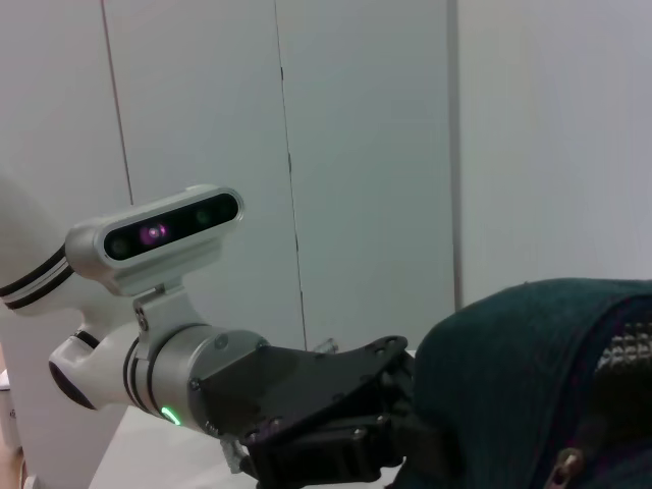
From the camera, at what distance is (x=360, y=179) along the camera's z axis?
1204mm

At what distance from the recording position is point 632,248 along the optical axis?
70.5 centimetres

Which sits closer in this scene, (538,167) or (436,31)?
(538,167)

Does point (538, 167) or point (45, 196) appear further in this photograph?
point (45, 196)

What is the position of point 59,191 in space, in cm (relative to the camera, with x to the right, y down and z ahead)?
(-53.4, -10.8, 121.6)

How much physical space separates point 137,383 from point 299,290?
92.7cm

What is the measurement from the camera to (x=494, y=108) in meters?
1.00

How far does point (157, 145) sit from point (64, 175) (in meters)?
0.20

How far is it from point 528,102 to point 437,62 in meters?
0.30

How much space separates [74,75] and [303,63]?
42.3 cm

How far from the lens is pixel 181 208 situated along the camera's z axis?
33.9 centimetres

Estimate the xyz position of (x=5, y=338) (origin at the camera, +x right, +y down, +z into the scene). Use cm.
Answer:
(-67.8, 19.2, 129.1)

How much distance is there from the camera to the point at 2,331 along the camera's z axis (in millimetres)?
1286

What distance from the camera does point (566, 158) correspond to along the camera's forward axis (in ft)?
2.65

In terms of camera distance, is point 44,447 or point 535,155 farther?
point 44,447

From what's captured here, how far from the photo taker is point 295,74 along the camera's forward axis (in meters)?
1.14

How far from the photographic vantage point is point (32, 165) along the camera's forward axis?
120.1cm

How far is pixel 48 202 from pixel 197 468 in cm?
87.6

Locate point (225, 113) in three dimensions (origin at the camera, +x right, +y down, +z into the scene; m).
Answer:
(-0.202, -0.250, 1.165)

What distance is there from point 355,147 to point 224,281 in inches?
15.28

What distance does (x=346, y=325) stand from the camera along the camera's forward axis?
1.31 meters
